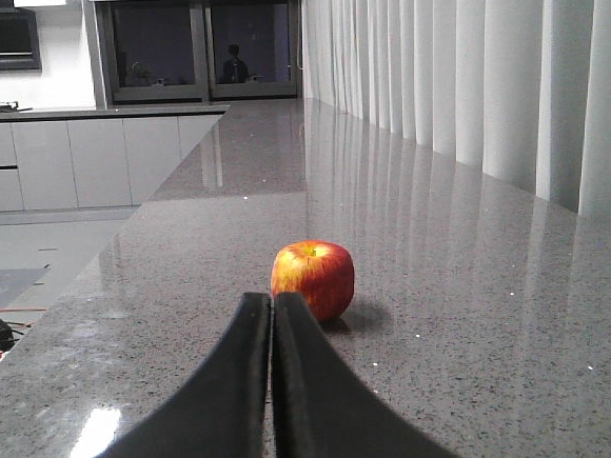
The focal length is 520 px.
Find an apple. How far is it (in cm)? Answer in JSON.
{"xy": [314, 277], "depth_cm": 41.6}
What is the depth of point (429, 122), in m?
1.398
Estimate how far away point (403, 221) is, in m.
0.731
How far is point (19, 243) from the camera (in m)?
3.526
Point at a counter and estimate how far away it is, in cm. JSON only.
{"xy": [465, 333], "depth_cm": 42.1}
